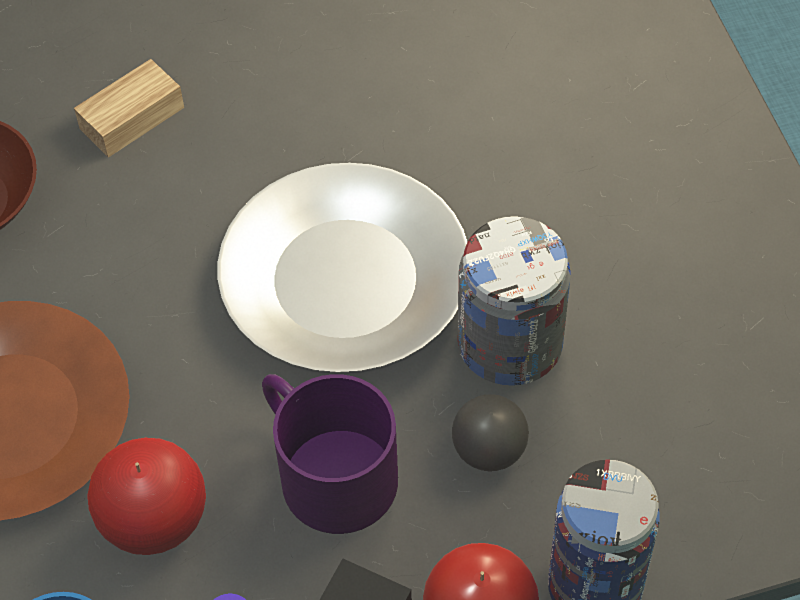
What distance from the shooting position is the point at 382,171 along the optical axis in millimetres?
1428

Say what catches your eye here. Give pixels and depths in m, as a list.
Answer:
- jar (512, 300): 1.244 m
- block (129, 107): 1.465 m

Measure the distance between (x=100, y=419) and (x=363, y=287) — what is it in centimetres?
23.2

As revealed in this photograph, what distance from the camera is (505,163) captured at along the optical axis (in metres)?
1.460

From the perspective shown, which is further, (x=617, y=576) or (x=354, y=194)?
(x=354, y=194)

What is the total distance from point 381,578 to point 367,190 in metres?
0.363

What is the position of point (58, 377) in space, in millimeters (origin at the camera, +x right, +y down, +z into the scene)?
(-264, 60, 1350)

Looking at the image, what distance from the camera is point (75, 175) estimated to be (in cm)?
146.2

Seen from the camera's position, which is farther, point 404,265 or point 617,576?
point 404,265

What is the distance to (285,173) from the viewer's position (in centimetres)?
145.9

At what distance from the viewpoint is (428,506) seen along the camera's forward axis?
1287 mm

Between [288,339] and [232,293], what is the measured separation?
0.194 feet

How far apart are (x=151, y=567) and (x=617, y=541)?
35.3cm

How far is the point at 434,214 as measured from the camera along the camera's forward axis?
1.409 meters

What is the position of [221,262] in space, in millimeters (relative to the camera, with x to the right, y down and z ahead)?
(-141, -30, 1381)

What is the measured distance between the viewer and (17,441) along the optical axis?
132.0 cm

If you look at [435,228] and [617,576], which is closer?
[617,576]

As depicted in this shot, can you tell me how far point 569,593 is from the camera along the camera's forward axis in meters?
1.197
